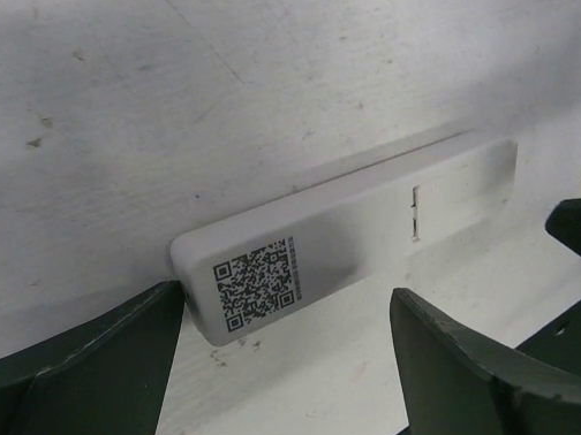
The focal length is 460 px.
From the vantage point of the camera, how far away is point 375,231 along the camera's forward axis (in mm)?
166

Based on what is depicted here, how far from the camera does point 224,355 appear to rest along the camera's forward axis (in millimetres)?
174

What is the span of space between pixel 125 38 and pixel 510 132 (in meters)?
0.182

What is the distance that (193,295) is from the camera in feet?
0.449

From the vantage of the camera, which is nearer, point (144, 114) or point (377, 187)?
point (144, 114)

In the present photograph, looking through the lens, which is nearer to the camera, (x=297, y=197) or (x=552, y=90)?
(x=297, y=197)

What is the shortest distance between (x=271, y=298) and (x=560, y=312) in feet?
0.883

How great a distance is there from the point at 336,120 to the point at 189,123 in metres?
0.055

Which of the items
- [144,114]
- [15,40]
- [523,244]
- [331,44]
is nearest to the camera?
[15,40]

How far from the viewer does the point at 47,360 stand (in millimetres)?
83

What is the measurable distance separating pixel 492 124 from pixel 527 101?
0.086 feet

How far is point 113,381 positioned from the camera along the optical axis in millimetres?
96

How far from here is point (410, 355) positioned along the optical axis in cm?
12.1

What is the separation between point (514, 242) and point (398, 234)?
12.3cm

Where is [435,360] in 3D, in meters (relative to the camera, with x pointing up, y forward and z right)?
(-0.032, 0.100, 0.033)

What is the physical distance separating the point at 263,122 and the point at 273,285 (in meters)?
0.054

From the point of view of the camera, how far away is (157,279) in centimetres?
15.0

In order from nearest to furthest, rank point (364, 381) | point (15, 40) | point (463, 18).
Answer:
point (15, 40) < point (463, 18) < point (364, 381)

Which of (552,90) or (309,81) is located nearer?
(309,81)

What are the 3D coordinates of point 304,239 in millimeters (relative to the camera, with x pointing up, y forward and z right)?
(-8, 150, 5)

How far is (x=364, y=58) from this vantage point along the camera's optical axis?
166mm

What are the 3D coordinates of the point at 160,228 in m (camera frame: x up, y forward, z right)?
(-0.004, 0.146, -0.041)

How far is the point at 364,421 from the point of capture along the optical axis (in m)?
0.237
